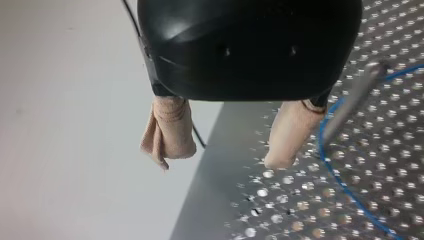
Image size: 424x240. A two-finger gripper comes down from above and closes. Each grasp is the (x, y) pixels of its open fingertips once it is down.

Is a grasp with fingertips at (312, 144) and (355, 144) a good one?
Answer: No

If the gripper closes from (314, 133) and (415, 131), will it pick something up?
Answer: No

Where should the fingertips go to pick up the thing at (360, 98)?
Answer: [[335, 81], [384, 109]]

